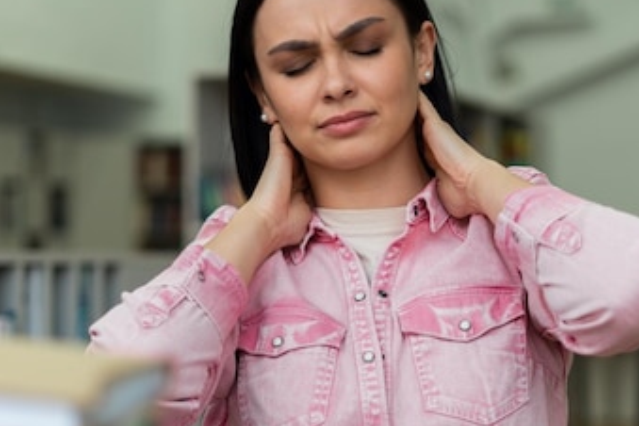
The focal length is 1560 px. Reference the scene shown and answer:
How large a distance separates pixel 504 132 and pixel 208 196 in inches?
146

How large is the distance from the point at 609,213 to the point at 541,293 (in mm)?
113

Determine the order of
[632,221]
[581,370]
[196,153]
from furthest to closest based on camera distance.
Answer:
[581,370], [196,153], [632,221]

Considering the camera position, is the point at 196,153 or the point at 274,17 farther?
the point at 196,153

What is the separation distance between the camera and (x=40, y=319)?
4.54 meters

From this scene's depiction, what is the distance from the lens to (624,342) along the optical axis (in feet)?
5.41

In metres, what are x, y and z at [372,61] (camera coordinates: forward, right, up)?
(1.73, 0.06, 0.17)

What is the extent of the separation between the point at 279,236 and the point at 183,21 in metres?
8.02

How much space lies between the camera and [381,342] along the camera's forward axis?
1.69m

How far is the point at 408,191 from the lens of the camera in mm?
1835

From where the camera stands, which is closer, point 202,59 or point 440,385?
point 440,385

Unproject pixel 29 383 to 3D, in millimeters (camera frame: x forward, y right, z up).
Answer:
(664, -123, -73)

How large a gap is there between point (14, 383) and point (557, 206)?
1.07m

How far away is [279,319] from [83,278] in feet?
10.8

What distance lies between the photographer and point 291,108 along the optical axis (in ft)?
5.72

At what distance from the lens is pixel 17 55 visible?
27.3 ft

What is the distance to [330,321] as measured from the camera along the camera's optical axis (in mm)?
1706

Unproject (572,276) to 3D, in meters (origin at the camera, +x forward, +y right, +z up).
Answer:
(1.62, 0.26, -0.07)

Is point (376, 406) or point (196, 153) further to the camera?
point (196, 153)

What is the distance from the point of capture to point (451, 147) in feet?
5.83

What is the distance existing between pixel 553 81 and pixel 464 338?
822 centimetres

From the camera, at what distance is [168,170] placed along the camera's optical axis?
30.8ft

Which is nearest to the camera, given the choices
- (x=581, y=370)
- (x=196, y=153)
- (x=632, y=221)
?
(x=632, y=221)
